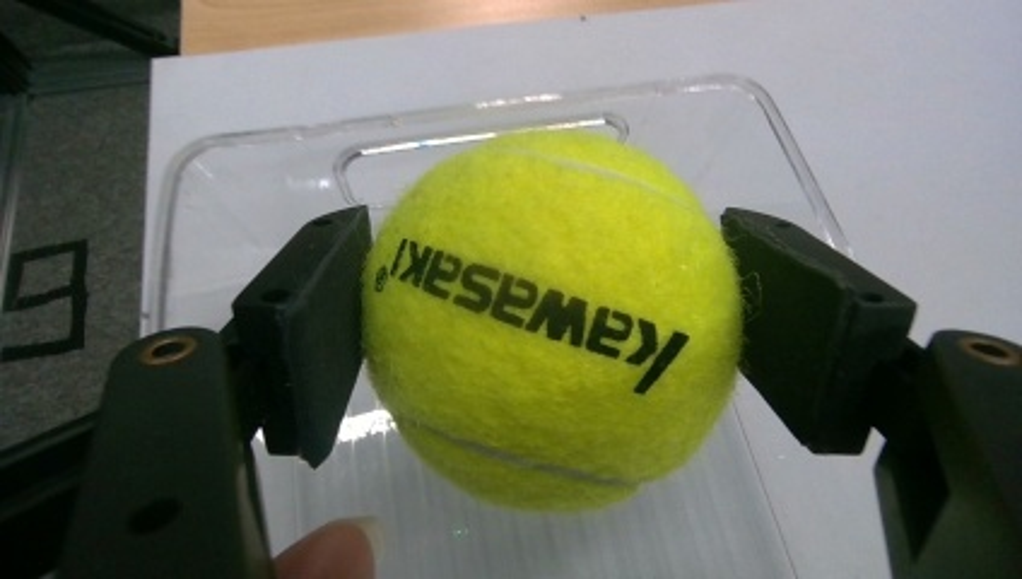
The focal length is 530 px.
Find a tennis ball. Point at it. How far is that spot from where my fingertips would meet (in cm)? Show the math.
Where the fingertips would meet: pixel (533, 266), depth ≈ 10.8 cm
Tennis ball: pixel (550, 302), depth ≈ 8.0 cm
Forward = object depth − fingertip depth = 8.0 − 10.8 = -2.8 cm
Right of the fingertips ≈ 0.1 cm
Down from the fingertips ≈ 0.7 cm
Total distance = √(forward² + right² + down²) = √((-2.8)² + 0.1² + 0.7²) = 2.9 cm
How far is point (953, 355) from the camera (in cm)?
7.0
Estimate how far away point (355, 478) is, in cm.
17.0
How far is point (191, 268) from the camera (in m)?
0.196
